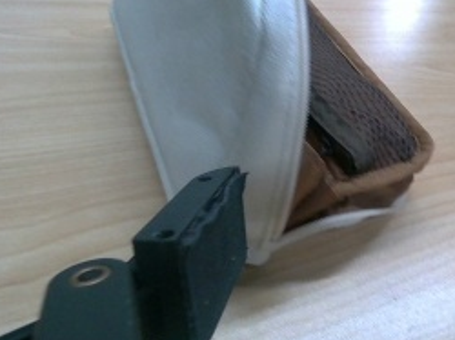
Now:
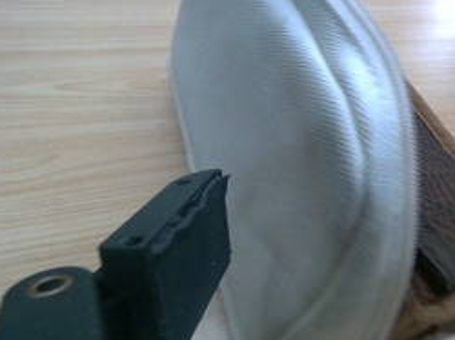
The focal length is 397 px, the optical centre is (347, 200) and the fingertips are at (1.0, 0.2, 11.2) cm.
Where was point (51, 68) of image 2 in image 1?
out of view
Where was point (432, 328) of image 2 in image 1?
[345, 199]
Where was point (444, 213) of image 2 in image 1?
[354, 110]
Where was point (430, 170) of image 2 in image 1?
[342, 80]
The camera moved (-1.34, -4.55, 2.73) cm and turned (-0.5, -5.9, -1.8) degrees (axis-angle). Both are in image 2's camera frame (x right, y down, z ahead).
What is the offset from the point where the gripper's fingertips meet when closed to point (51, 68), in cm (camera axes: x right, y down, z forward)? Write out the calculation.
Same point in image 1: out of view, so can't triangulate
Depth ≈ 24.7 cm
Right of the camera ≈ -18.7 cm
Down from the camera ≈ -8.4 cm
From the fingertips = (right, down, depth) - fingertips = (-18.7, -8.4, 24.7) - (1.0, 0.2, 11.2) = (-19.7, -8.6, 13.5) cm
Between the fingers? no
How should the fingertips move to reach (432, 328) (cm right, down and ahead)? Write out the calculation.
Same point in image 1: (345, 199)
Lens distortion: small
Corrected for the turn = (345, 199) rotated by (0.5, 5.9, 1.8) degrees = (386, 196)
Disparity in y = 196 - 328 = -132 px
Pixels from centre = 196 - 200 = -4 px
Depth = (focal length * move down - pixels from centre * move ahead) / disparity = (397 * (-4.55) - (-4) * 2.73) / (-132) = (-1806.35 - (-10.92)) / (-132) = -1795.43 / (-132) = 13.6 cm
Right of the camera = (x - centre x) * depth / focal length = (432 - 347) * 13.6 / 397 = 2.9 cm
Down from the camera = (y - centre y) * depth / focal length = (328 - 200) * 13.6 / 397 = 4.4 cm
From the fingertips = (right, down, depth) - fingertips = (2.9, 4.4, 13.6) - (1.0, 0.2, 11.2) = (1.9, 4.2, 2.4) cm
Between the fingers? no
